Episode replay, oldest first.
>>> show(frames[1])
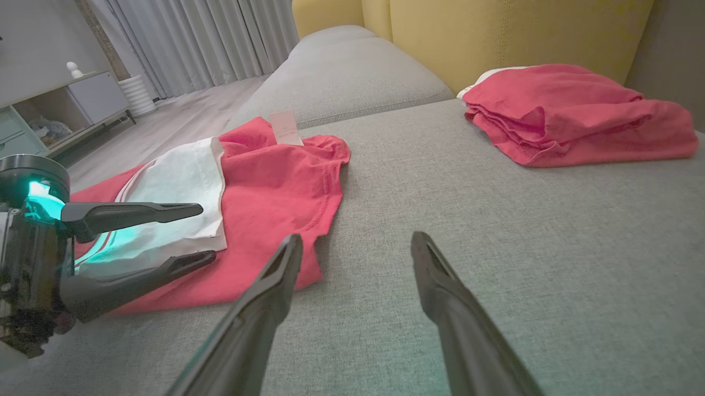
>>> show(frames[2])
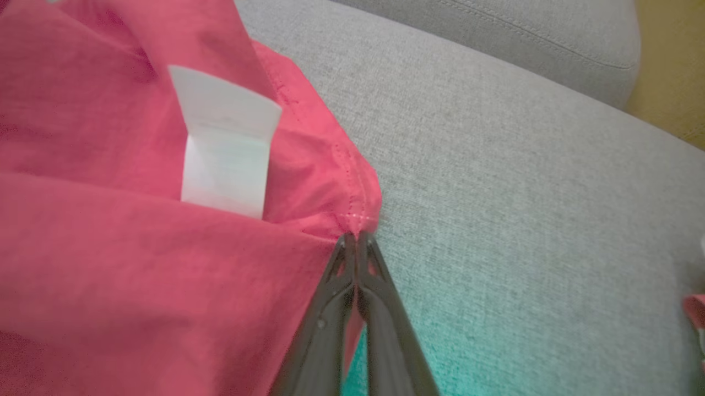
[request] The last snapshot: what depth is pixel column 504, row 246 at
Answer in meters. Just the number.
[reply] 0.117
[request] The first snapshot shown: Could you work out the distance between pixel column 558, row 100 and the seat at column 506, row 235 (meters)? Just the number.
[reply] 0.169
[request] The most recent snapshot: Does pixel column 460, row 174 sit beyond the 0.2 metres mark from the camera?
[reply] No.
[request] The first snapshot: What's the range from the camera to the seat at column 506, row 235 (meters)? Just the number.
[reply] 0.178
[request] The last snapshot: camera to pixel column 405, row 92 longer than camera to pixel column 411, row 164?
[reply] Yes.
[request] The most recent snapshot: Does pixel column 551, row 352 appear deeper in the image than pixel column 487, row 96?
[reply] No.
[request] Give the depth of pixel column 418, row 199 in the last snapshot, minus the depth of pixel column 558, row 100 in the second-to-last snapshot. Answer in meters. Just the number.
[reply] -0.131
